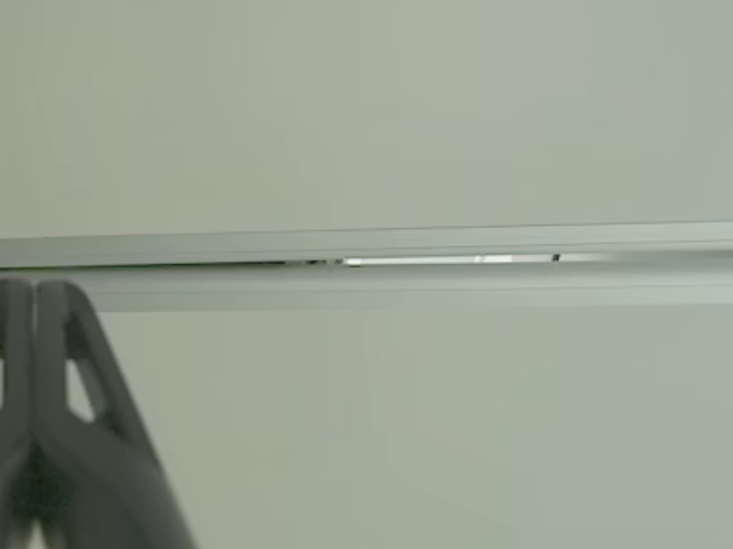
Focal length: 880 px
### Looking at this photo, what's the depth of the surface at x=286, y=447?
Roughly 87.8 cm.

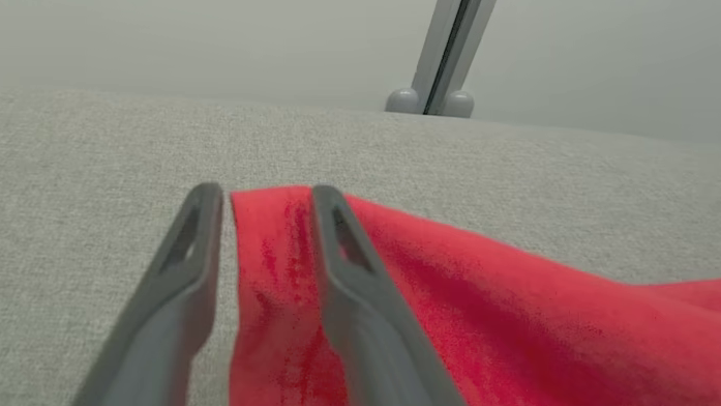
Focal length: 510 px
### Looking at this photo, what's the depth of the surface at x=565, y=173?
Roughly 33.6 cm.

